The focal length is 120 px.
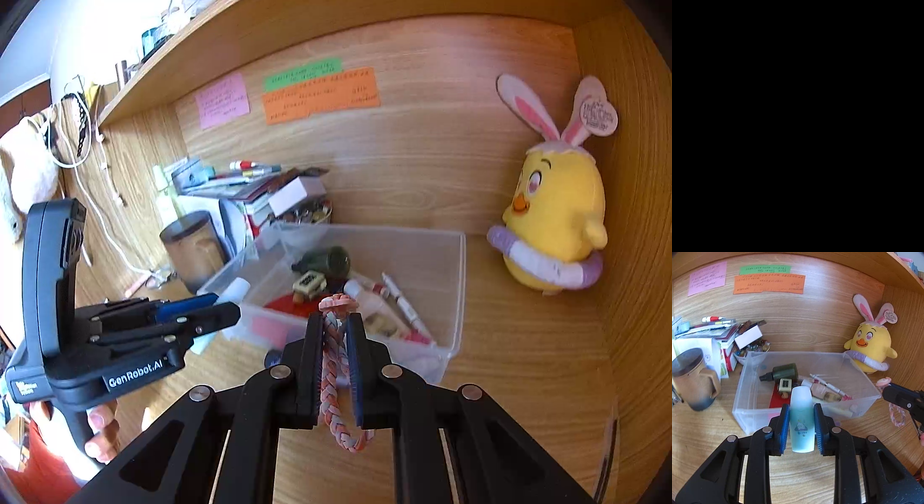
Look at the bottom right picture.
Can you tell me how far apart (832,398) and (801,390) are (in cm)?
13.9

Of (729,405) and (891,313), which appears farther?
(891,313)

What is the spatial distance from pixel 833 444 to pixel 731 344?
328 mm

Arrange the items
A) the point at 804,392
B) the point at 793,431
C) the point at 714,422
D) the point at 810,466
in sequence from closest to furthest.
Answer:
the point at 793,431
the point at 804,392
the point at 810,466
the point at 714,422

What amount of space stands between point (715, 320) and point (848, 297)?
43.6 centimetres

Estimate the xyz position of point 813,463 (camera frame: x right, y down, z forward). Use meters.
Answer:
(0.024, 0.141, 0.159)

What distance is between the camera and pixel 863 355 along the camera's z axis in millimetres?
307

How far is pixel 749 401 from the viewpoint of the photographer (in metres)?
0.221

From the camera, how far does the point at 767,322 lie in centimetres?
33.5

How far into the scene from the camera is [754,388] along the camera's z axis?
0.269 m

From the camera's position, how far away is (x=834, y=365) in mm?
326

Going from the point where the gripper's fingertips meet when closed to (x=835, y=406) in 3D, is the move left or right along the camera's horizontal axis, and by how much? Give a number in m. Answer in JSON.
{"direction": "right", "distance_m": 0.054}

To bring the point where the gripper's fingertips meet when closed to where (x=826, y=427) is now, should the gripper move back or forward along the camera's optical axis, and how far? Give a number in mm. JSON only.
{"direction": "back", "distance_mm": 50}

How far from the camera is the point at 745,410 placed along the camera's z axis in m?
0.143

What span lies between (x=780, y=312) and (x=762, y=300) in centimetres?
7.0

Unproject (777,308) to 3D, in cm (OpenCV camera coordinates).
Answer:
(-6.4, -21.0, 31.3)

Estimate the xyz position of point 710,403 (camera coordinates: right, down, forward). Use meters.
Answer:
(-0.198, 0.056, 0.212)

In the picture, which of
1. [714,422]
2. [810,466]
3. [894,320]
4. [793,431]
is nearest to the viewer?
[793,431]

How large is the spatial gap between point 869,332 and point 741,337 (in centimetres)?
37.2

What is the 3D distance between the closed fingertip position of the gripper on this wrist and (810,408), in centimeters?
1.6

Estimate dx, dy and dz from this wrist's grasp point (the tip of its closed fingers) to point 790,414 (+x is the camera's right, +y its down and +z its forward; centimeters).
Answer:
(-1.2, 0.3, -1.5)

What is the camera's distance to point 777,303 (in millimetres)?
303

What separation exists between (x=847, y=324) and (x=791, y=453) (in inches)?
17.18

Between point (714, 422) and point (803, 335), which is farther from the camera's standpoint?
point (803, 335)

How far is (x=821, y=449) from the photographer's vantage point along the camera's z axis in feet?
0.221

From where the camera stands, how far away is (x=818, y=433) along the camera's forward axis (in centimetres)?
8.4

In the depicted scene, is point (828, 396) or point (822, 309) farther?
point (822, 309)
